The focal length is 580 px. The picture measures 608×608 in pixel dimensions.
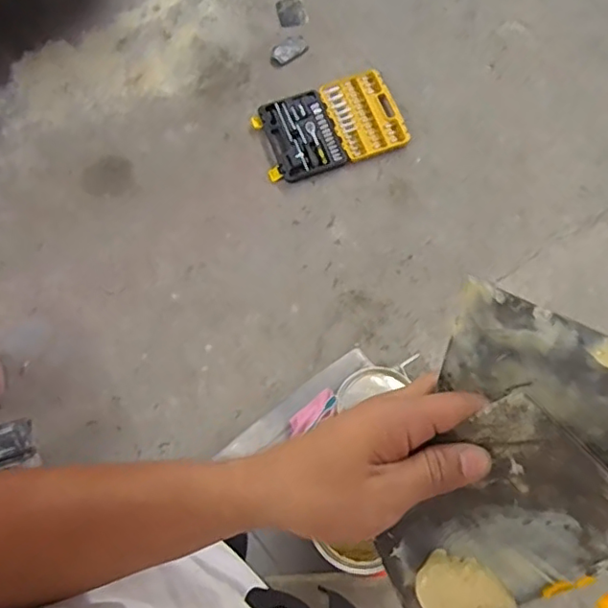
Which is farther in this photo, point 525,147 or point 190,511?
point 525,147

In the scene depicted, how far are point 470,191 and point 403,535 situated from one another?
1.541 m

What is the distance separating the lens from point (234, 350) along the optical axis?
1577 millimetres

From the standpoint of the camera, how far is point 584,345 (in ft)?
0.951

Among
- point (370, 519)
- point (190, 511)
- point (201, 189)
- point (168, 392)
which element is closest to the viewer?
point (370, 519)

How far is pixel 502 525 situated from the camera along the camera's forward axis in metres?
0.300

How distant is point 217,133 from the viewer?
178.1 cm

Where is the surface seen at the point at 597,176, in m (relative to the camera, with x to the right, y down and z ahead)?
(0.874, -0.378, 1.724)

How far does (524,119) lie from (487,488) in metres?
1.751

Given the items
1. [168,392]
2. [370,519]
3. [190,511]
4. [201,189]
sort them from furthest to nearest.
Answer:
1. [201,189]
2. [168,392]
3. [190,511]
4. [370,519]

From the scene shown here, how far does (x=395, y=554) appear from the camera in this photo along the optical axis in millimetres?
325

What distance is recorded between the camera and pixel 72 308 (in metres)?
1.643

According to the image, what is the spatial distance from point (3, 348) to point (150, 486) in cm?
147.1

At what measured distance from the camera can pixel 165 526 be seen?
320mm

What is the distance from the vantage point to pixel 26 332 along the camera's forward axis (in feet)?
5.306

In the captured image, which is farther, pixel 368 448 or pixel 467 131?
pixel 467 131

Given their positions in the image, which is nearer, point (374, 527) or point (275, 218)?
point (374, 527)

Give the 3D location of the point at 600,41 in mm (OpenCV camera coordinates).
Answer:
(966, -854, 1888)

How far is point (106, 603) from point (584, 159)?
5.866ft

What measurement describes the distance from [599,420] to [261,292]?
4.361 ft

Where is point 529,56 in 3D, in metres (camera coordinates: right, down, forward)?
(0.729, -0.800, 1.871)

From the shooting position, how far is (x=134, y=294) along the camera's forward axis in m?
1.643

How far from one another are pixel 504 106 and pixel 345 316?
2.831 feet
